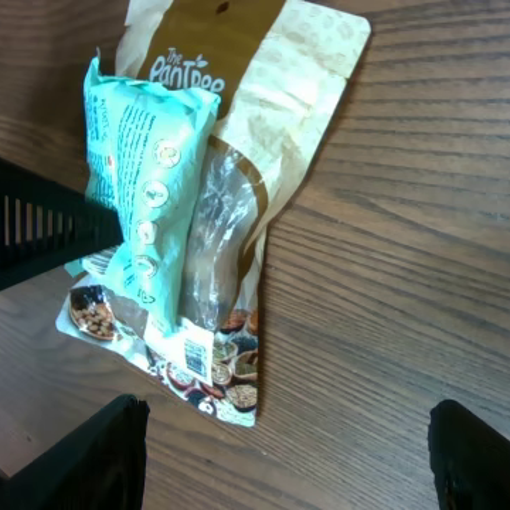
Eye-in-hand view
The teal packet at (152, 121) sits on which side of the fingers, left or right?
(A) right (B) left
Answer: (B)
